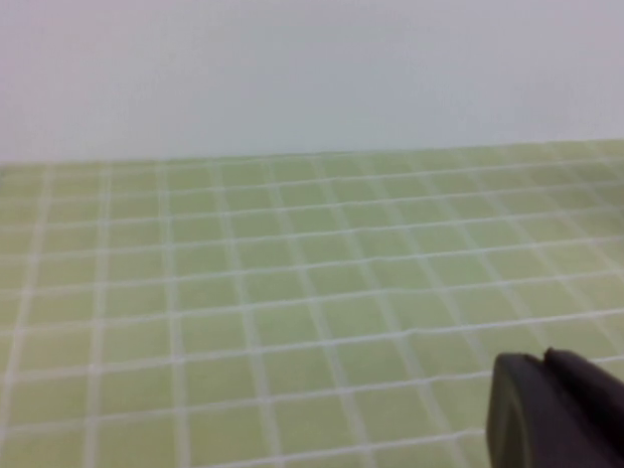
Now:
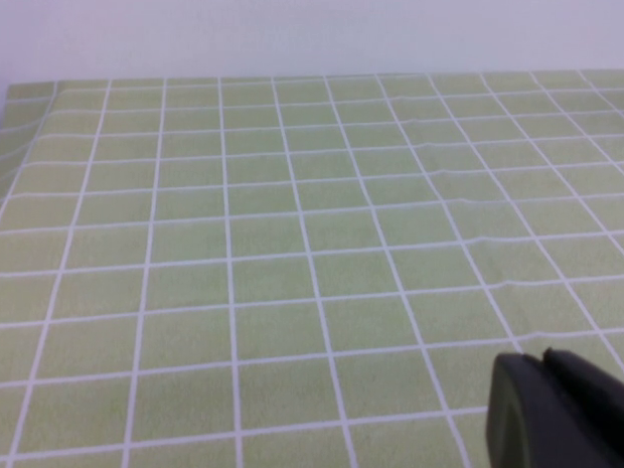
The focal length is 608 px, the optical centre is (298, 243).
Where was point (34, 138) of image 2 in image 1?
out of view
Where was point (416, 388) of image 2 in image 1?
out of view
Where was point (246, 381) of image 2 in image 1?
out of view
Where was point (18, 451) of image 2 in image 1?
out of view
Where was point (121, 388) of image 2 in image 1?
out of view
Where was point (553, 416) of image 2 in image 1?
on the gripper
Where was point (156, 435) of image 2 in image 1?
out of view
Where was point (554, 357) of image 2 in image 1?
on the gripper
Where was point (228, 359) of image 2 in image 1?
out of view
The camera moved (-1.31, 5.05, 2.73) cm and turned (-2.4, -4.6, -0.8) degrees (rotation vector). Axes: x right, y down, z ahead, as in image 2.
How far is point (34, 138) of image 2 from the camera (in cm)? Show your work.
In image 1: out of view, so can't triangulate
Estimated depth ~ 53.6 cm
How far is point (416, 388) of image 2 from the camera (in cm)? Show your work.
In image 1: out of view, so can't triangulate
Estimated depth ~ 34.1 cm
